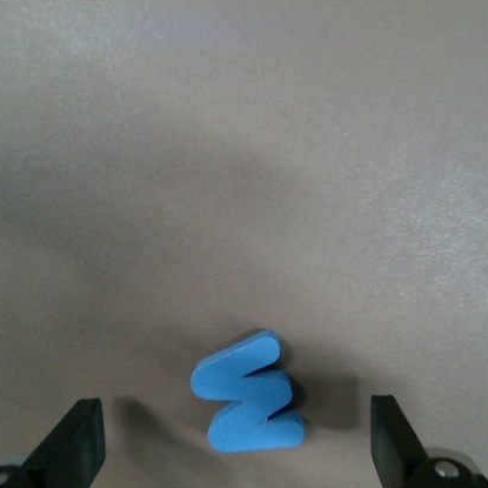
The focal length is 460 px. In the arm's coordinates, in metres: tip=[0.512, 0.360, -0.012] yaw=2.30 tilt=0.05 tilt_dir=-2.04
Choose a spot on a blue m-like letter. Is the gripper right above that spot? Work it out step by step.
Blue m-like letter: at (227, 376)
Where the gripper would land: (238, 403)
Error right in the image ≈ -0.002 m
Error up in the image ≈ 0.015 m
Image right, in the arm's axes = (cos(yaw), sin(yaw)) = (cos(2.30), sin(2.30)) = (-0.666, 0.746)
Image up, in the arm's axes = (-sin(yaw), cos(yaw)) = (-0.746, -0.666)
Move = error right · image right + error up · image up = -0.002 · (-0.666, 0.746) + 0.015 · (-0.746, -0.666) = (-0.010, -0.011) m
Target = tip + move = (0.512, 0.360) + (-0.010, -0.011) = (0.502, 0.349) m
Distance to move = √((-0.010)² + (-0.011)²) = 0.015 m
Lined up (within 0.02 m)? 0.015 < 0.02, so yes
